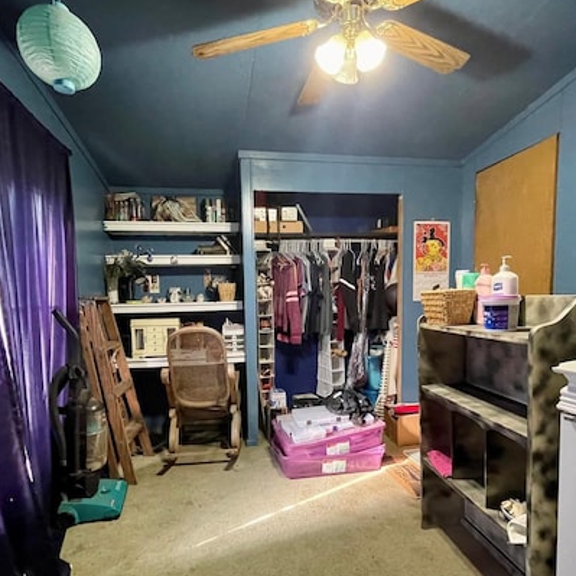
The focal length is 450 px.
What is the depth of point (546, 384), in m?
1.44
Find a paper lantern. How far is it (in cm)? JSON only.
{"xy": [58, 46], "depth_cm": 154.4}
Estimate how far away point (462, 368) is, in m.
2.17
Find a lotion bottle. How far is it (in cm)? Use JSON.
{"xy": [481, 292], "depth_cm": 183.0}
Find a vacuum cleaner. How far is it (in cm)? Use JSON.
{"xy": [81, 442], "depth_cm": 225.7}
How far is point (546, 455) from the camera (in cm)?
146.3
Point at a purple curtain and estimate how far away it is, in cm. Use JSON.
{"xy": [28, 247], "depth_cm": 198.3}
